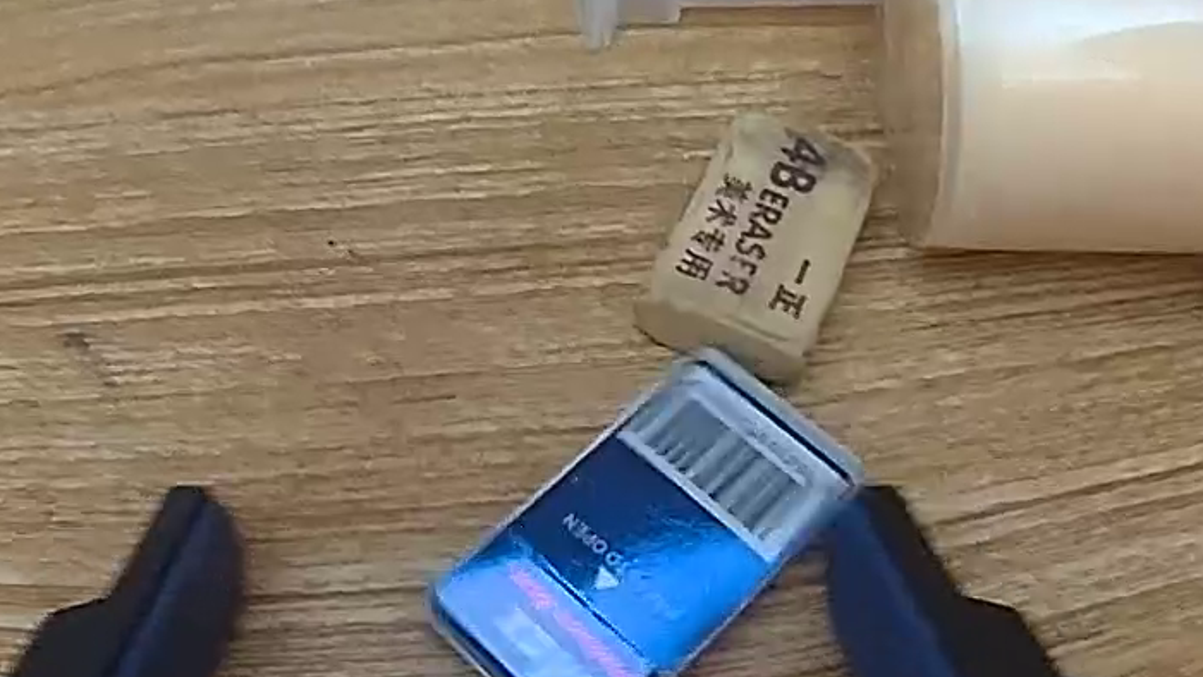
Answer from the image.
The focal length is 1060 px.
Suppose the beige eraser slid a tiny bit left within the picture. Would its on-screen distance from the cream jar grow? yes
Tap the beige eraser on its side nearest the cream jar. Does it scoot left or right as the camera sees it? left
